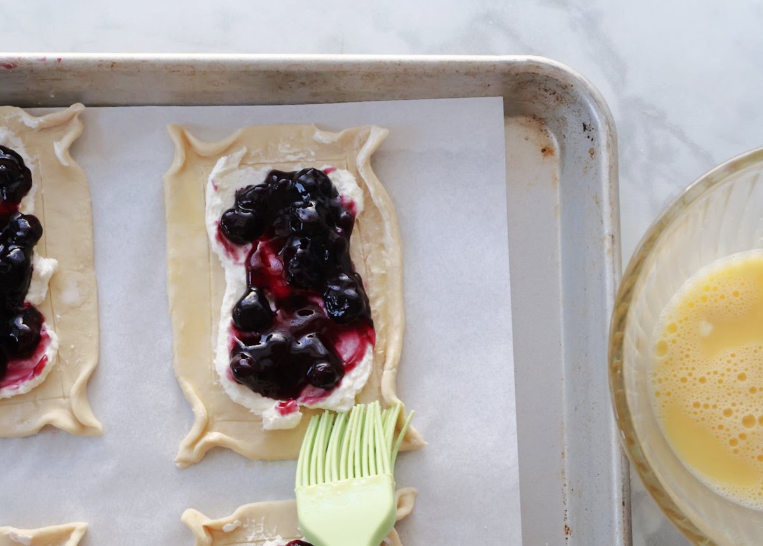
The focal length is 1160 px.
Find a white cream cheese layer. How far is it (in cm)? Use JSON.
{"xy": [237, 286], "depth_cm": 40.9}
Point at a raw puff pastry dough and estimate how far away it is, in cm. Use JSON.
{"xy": [210, 281], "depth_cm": 41.5}
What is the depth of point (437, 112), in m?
0.418
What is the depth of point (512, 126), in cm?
42.8
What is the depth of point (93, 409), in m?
0.409
